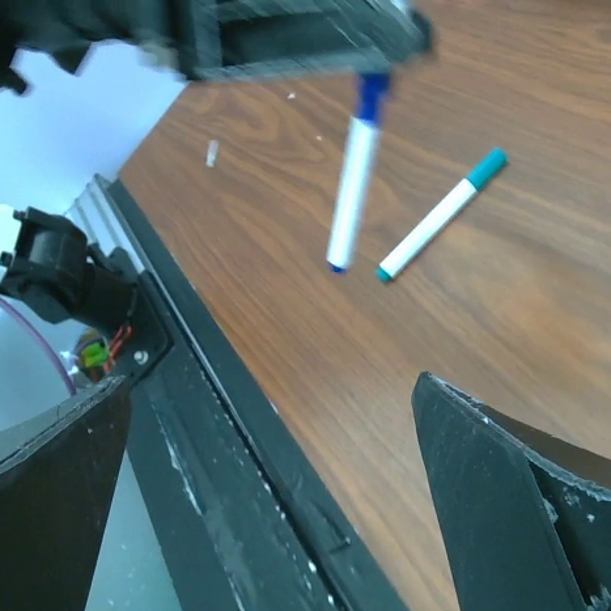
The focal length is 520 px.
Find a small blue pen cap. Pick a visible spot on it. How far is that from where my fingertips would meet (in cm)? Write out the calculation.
Where the fingertips would meet: at (269, 384), depth ≈ 14.9 cm
Small blue pen cap: at (495, 162), depth ≈ 36.1 cm
Forward = object depth − fingertip depth = 36.1 − 14.9 = 21.2 cm
Right of the fingertips ≈ 15.7 cm
Down from the fingertips ≈ -13.0 cm
Straight-line distance = √(forward² + right² + down²) = √(21.2² + 15.7² + (-13.0)²) = 29.4 cm
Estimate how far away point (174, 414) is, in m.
0.47
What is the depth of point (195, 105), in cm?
67.8
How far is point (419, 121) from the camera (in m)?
0.43
